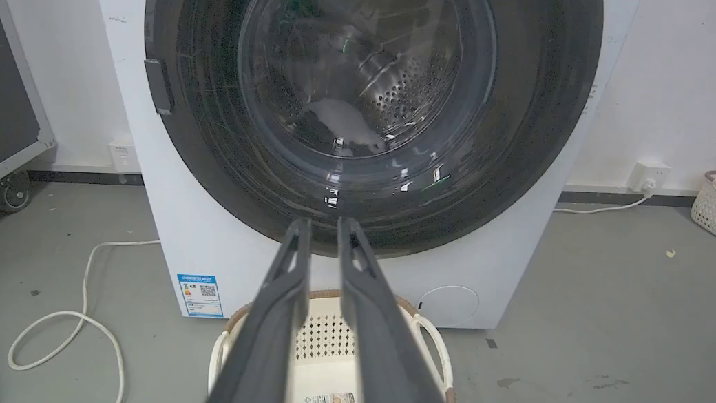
- additional distance the spot at (x=80, y=45) beyond the spot at (x=334, y=191) (mm): 376
- camera depth of the spot at (x=125, y=233) (mm): 853
- the spot at (x=240, y=306) depth (from camera) (mm): 597
- d(the spot at (x=240, y=306), the spot at (x=238, y=20)) (mm): 466
- the spot at (x=492, y=11) to the spot at (x=334, y=191) straight line (mm): 284
- est. distance the spot at (x=80, y=45) to the spot at (x=339, y=98) (mm): 894
- nearer the camera, the spot at (x=238, y=20) or the spot at (x=339, y=98): spot at (x=238, y=20)
